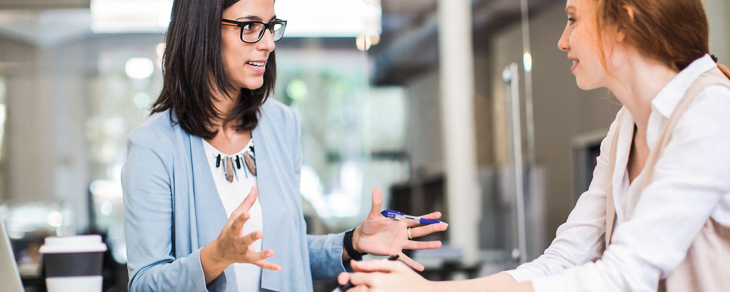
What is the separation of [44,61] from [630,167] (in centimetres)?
460

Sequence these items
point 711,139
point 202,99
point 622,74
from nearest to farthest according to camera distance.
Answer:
point 711,139 → point 622,74 → point 202,99

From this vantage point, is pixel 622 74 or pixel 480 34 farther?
pixel 480 34

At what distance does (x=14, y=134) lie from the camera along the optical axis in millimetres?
4936

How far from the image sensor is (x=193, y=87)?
1663 millimetres

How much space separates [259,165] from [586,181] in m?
3.05

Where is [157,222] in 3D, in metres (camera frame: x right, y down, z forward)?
(-0.44, 0.16, 1.54)

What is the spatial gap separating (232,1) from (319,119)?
3507 millimetres

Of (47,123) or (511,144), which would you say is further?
(47,123)

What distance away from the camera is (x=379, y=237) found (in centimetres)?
168

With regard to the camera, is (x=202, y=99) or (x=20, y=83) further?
(x=20, y=83)

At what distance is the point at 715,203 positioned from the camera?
107cm

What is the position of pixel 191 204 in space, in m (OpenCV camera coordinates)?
(-0.39, 0.13, 1.60)

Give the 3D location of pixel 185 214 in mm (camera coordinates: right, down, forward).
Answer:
(-399, 152, 1595)

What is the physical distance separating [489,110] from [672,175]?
12.9 feet

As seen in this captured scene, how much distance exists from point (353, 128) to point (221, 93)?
11.5 ft

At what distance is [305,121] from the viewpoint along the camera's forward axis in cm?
515

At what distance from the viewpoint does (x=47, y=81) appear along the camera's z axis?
4.98 meters

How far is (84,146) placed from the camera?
16.3ft

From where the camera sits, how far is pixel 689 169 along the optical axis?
3.46ft

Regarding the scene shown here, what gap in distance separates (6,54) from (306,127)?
2.11 meters

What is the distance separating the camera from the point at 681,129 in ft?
3.56

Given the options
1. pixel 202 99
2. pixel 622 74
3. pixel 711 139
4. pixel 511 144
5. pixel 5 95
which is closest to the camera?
pixel 711 139
